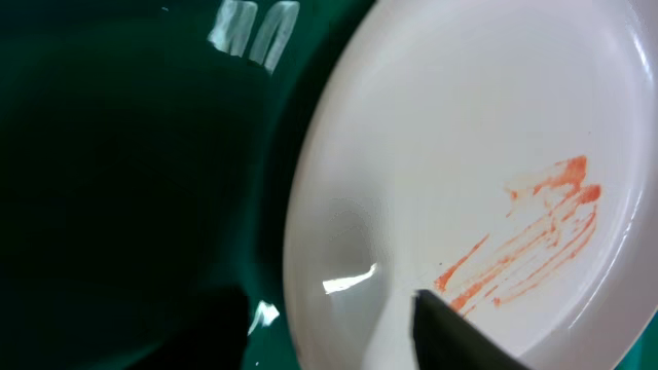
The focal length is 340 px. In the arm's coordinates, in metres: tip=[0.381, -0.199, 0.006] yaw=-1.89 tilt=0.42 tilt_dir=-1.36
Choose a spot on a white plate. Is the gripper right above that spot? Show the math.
White plate: at (480, 139)
Spot straight below the gripper: (322, 296)
Error right in the image ≈ 0.056 m
Error up in the image ≈ 0.045 m
Image right, in the arm's axes = (cos(yaw), sin(yaw)) = (cos(-1.89), sin(-1.89)) = (-0.314, -0.949)
Image up, in the arm's axes = (-sin(yaw), cos(yaw)) = (0.949, -0.314)
Move = error right × image right + error up × image up = 0.056 × (-0.314, -0.949) + 0.045 × (0.949, -0.314) = (0.025, -0.067) m
Goal = tip + move = (0.381, -0.199) + (0.025, -0.067) = (0.406, -0.266) m
Distance to move = √(0.025² + (-0.067)²) = 0.072 m
Lined up (within 0.02 m)? 0.072 ≥ 0.02, so no
